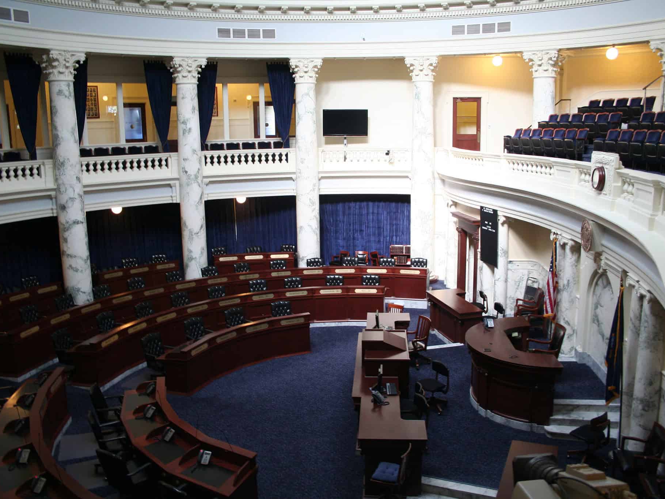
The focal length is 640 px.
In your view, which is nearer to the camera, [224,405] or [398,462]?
[398,462]

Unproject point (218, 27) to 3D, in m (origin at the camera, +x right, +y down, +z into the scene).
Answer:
(-2.78, -5.42, 15.64)

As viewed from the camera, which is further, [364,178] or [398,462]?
[364,178]

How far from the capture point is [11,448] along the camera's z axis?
23.9ft

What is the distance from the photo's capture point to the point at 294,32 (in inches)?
634

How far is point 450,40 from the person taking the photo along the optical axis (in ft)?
52.5

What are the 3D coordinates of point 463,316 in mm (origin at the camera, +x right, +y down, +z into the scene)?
(2531, 1292, 12299)

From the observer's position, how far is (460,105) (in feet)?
60.2

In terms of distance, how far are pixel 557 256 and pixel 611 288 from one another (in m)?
1.50

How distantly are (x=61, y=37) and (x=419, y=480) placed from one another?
11577mm

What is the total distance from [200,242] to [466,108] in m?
8.46

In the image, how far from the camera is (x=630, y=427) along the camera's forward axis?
7960 mm

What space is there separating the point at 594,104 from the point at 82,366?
41.9 ft

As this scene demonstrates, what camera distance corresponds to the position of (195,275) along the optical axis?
1613cm

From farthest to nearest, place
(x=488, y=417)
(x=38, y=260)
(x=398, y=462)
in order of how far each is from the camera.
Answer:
(x=38, y=260)
(x=488, y=417)
(x=398, y=462)

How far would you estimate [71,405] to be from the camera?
33.5 ft

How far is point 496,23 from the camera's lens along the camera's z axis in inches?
614

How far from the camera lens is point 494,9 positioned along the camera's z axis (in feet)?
50.7

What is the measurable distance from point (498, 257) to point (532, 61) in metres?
5.38

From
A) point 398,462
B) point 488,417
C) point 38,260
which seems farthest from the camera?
point 38,260

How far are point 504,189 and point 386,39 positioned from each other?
6101mm

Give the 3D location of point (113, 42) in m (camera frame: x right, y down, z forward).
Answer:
(-4.93, -4.66, 14.47)

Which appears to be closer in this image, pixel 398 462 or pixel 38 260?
pixel 398 462
